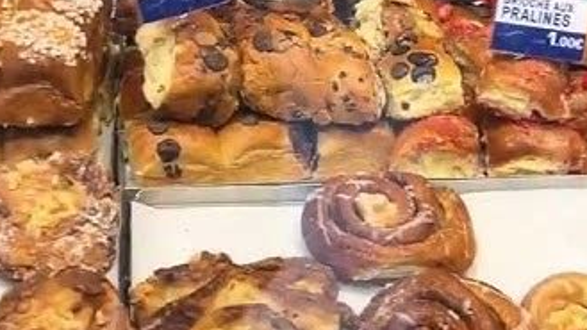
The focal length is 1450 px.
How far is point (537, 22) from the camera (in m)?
1.296
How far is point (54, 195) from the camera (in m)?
1.165
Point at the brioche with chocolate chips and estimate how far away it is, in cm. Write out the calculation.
Position in the image: (190, 68)
Edges: (166, 22), (220, 123)
Apparent span = sqrt((220 - 166)**2 + (123 - 22)**2) = 115 px
Physical span ~ 10.0 cm
Distance = focal length * physical span / apparent span = 1450 * 10.0 / 115 = 126.1 cm
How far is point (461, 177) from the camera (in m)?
1.263
